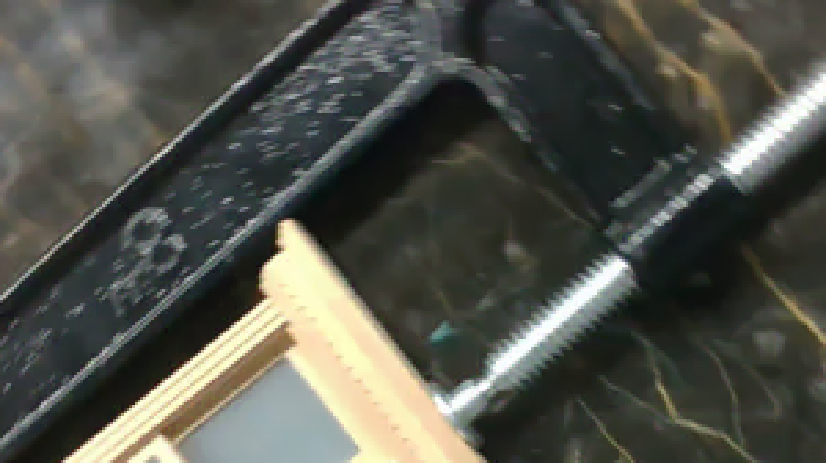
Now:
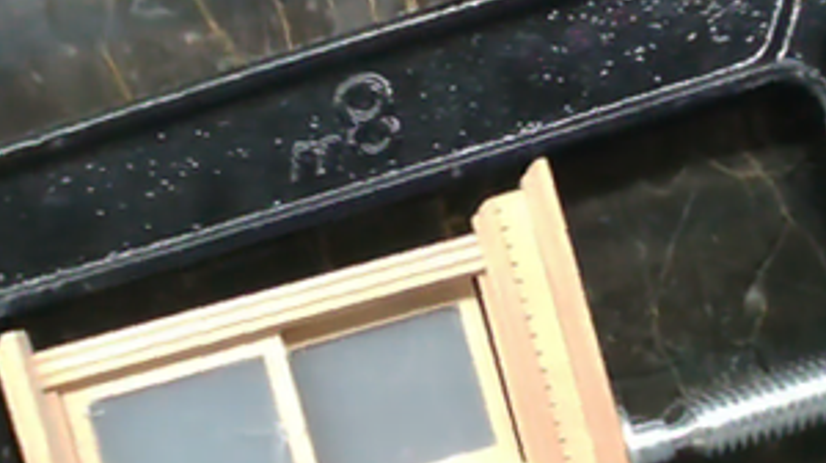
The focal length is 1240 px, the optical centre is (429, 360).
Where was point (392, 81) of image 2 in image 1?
[162, 208]
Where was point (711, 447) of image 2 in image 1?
[514, 387]
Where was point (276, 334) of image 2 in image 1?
[158, 435]
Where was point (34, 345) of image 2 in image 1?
out of view
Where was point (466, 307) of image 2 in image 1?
[293, 354]
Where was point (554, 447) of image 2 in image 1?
[392, 436]
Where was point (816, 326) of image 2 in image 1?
[579, 249]
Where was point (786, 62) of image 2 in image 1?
[440, 64]
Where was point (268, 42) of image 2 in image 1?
[67, 219]
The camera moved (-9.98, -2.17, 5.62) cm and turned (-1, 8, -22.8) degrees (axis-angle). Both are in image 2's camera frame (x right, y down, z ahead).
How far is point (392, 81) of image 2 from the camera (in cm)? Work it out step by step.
Same point in image 1: (162, 208)
Lens distortion: small
Corrected for the turn = (162, 208) rotated by (1, -8, 22.8) degrees = (67, 50)
Parallax in x = 67 - 392 = -325 px
Pixels from centre = 67 - 429 = -362 px
Depth = (focal length * move right - pixels from centre * move ahead) / parallax = (1240 * (-9.98) - (-362) * 5.62) / (-325) = (-12375.2 - (-2034.44)) / (-325) = -10340.76 / (-325) = 31.8 cm
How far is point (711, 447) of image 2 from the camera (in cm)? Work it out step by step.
Same point in image 1: (514, 387)
Lens distortion: small
Corrected for the turn = (514, 387) rotated by (1, -8, 22.8) degrees = (332, 363)
Parallax in x = 332 - 711 = -379 px
Pixels from centre = 332 - 429 = -97 px
Depth = (focal length * move right - pixels from centre * move ahead) / parallax = (1240 * (-9.98) - (-97) * 5.62) / (-379) = (-12375.2 - (-545.14)) / (-379) = -11830.06 / (-379) = 31.2 cm
